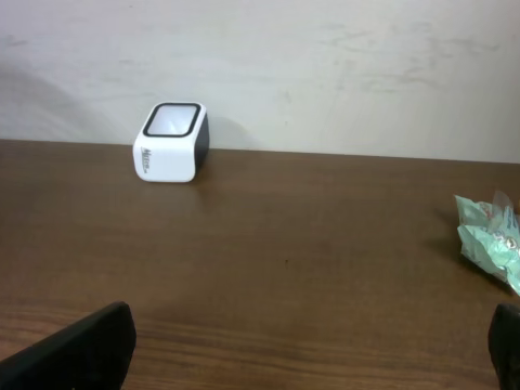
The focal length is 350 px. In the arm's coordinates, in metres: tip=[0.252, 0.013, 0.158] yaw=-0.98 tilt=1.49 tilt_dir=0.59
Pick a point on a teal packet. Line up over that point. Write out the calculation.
Teal packet: at (494, 244)
Going straight down, the gripper lands: below the picture
Offset right in the picture ≈ 0.181 m
Offset up in the picture ≈ 0.209 m
Picture right, in the arm's axes = (cos(yaw), sin(yaw)) = (cos(-0.98), sin(-0.98)) = (0.557, -0.830)
Picture up, in the arm's axes = (-sin(yaw), cos(yaw)) = (0.830, 0.557)
Move = offset right × picture right + offset up × picture up = 0.181 × (0.557, -0.830) + 0.209 × (0.830, 0.557) = (0.274, -0.034) m
New position = tip + move = (0.252, 0.013) + (0.274, -0.034) = (0.526, -0.021) m
Distance to move = √(0.274² + (-0.034)²) = 0.276 m
Lined up to begin with (within 0.02 m)? 0.276 ≥ 0.02, so no
